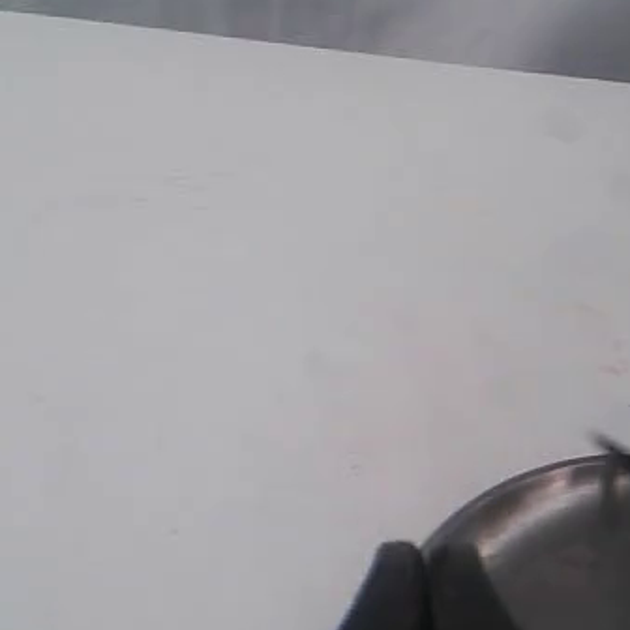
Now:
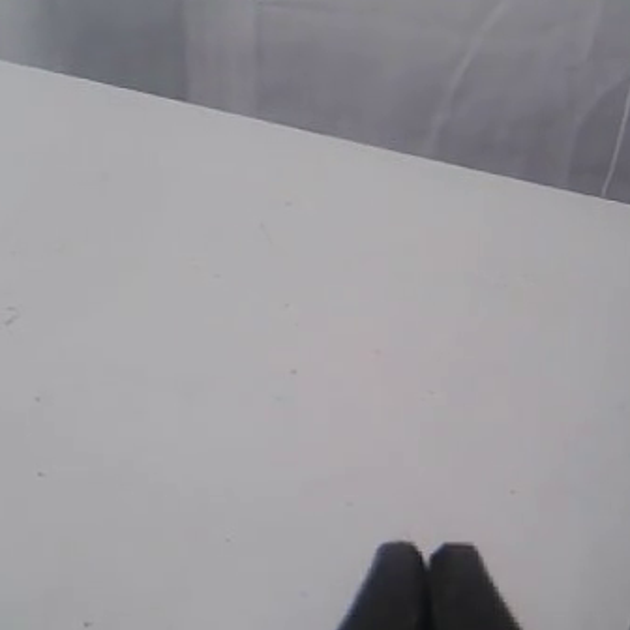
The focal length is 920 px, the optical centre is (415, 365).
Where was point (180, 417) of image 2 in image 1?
out of view
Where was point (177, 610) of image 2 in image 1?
out of view
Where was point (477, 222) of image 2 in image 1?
[103, 111]
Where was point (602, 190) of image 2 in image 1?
[279, 29]
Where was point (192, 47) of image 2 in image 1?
out of view
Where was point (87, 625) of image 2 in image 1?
out of view
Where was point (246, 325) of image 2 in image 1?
out of view
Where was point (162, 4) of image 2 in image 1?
out of view
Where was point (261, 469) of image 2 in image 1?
out of view
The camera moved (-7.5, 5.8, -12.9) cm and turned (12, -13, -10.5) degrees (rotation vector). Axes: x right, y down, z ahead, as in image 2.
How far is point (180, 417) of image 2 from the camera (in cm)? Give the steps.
In image 1: out of view, so can't triangulate
Depth by eye ≈ 45.2 cm
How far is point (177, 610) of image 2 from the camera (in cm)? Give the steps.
In image 1: out of view, so can't triangulate
Depth by eye ≈ 36.7 cm
